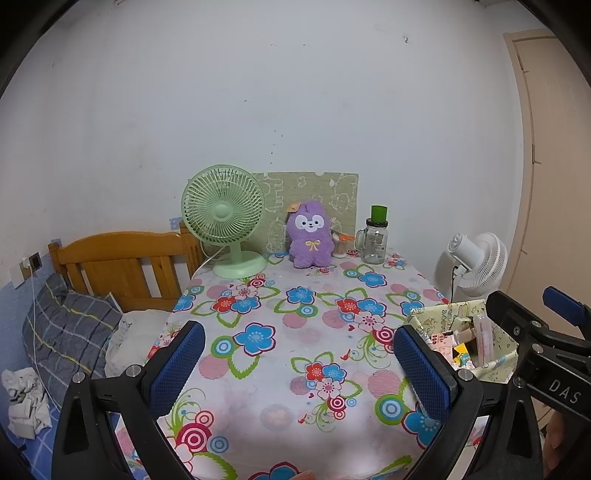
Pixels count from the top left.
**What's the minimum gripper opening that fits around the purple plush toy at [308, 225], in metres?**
0.127 m

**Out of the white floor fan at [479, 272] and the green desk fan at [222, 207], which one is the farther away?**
The white floor fan sits farther back.

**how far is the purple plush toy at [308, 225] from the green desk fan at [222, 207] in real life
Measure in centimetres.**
Close to 28.7 cm.

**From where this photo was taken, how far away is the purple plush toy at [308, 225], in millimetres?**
It's about 705 mm away.

